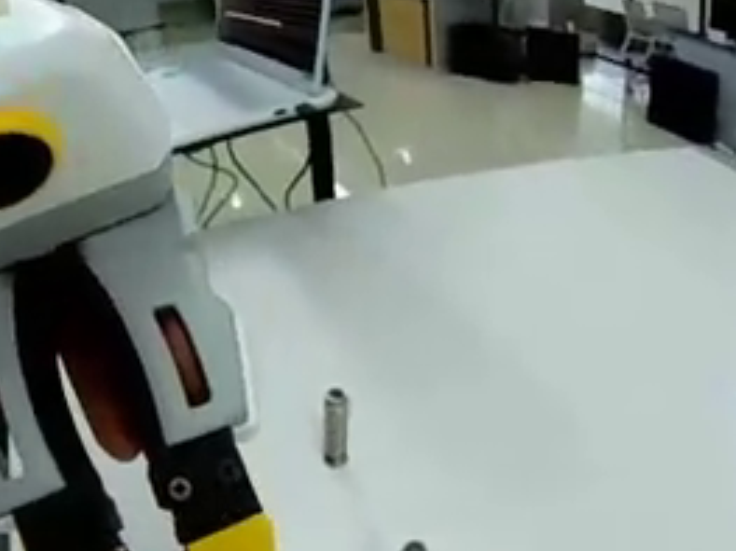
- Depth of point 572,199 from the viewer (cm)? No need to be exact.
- 77 cm.
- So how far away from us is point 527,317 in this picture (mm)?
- 528 mm.
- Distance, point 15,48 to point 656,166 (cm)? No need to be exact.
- 103 cm.
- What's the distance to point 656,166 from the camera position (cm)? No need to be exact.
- 93 cm.
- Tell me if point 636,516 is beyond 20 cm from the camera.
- Yes.
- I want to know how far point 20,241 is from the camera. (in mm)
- 119 mm.
